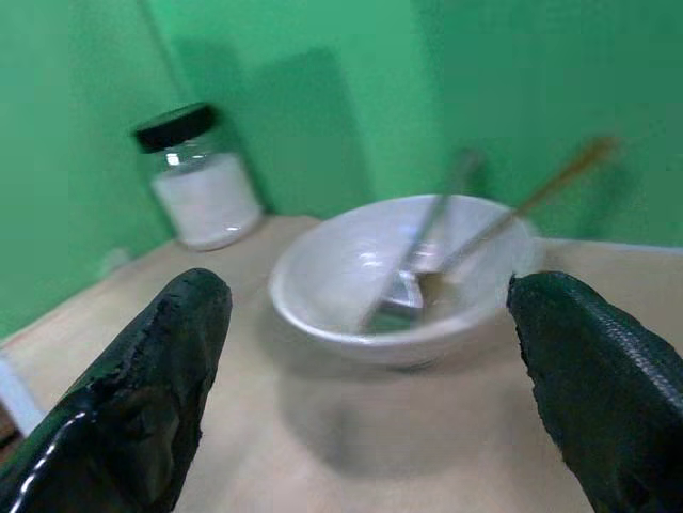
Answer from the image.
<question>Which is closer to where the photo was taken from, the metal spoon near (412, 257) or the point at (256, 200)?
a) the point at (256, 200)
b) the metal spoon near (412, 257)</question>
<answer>b)</answer>
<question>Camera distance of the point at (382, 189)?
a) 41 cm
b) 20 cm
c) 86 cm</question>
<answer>a)</answer>
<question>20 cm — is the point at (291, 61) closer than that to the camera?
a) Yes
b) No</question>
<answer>b)</answer>
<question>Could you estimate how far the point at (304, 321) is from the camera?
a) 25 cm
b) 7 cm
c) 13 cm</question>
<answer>a)</answer>
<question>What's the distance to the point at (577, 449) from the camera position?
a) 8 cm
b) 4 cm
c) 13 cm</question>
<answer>a)</answer>
